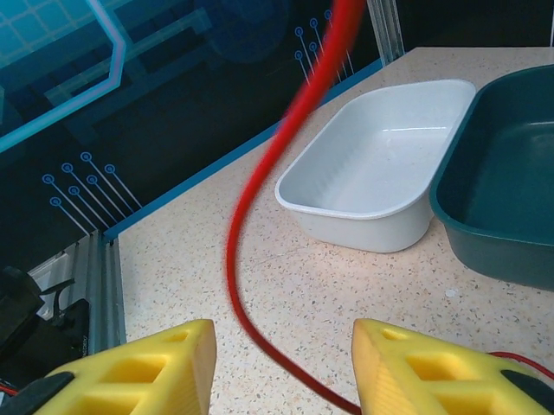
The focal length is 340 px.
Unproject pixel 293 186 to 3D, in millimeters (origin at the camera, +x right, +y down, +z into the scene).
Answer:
(18, -28, 388)

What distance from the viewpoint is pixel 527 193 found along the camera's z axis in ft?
1.007

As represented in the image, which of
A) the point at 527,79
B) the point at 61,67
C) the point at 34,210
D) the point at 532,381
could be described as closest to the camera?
the point at 532,381

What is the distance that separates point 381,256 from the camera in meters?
0.326

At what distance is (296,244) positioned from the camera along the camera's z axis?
0.387m

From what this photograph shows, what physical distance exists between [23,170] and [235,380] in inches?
20.32

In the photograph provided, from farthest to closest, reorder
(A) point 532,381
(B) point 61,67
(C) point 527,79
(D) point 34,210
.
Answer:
(D) point 34,210, (B) point 61,67, (C) point 527,79, (A) point 532,381

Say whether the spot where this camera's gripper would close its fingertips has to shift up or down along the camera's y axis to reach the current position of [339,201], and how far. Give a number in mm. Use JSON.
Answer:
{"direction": "up", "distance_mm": 46}

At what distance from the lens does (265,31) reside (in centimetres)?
63.5

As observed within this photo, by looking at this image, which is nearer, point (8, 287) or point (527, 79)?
point (8, 287)

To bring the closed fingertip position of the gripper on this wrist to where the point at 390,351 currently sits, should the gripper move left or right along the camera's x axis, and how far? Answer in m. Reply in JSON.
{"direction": "right", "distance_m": 0.022}

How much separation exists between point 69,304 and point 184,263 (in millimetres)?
176

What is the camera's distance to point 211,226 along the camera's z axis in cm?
49.1

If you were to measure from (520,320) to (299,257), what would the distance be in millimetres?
201

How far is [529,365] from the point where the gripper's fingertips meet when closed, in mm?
207

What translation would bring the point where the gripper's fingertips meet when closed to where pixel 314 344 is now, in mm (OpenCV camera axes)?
(29, 77, 190)

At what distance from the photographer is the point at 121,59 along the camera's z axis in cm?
55.4

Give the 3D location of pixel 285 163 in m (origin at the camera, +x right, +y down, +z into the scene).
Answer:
(0.011, -0.076, 0.545)

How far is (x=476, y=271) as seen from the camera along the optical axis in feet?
0.860

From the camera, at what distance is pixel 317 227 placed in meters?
0.339

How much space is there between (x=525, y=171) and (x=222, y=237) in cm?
35.1

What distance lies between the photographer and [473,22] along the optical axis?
0.574 metres

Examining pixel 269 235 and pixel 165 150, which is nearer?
pixel 269 235

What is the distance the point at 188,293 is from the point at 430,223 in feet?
0.909

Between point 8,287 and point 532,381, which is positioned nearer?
point 532,381

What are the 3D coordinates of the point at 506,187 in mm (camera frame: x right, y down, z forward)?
(220, -23, 323)

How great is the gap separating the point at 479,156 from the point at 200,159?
49.6cm
